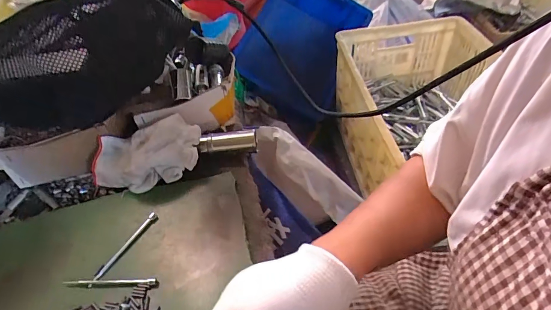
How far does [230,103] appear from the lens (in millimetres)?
474

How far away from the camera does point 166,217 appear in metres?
0.38

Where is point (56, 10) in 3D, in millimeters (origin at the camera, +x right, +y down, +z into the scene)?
(-239, -158, 385)

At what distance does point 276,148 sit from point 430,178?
1.220 feet

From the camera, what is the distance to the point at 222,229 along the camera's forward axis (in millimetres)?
367

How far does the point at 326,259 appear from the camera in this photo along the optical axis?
0.26 meters

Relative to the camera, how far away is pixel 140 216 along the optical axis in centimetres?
38.4

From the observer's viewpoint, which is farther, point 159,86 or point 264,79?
point 264,79

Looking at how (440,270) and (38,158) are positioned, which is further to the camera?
(440,270)

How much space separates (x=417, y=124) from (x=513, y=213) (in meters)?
0.70

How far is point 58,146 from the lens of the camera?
396 millimetres

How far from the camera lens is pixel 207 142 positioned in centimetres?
43.2

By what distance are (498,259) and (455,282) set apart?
4.6 centimetres

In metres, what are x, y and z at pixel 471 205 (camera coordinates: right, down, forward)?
(0.147, 0.038, 0.270)

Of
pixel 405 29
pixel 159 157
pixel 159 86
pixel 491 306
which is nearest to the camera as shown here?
pixel 491 306

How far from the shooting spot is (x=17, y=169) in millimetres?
395

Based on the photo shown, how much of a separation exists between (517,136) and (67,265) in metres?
0.40

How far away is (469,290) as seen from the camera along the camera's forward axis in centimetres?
24.7

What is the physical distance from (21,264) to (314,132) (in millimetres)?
761

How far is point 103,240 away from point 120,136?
11.8cm

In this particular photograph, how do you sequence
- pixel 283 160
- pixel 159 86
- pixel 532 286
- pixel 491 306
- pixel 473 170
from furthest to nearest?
pixel 283 160 > pixel 159 86 > pixel 473 170 > pixel 491 306 > pixel 532 286

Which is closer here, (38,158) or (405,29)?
(38,158)

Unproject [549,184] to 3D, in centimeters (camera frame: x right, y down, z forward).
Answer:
(15.8, 1.7, 20.9)
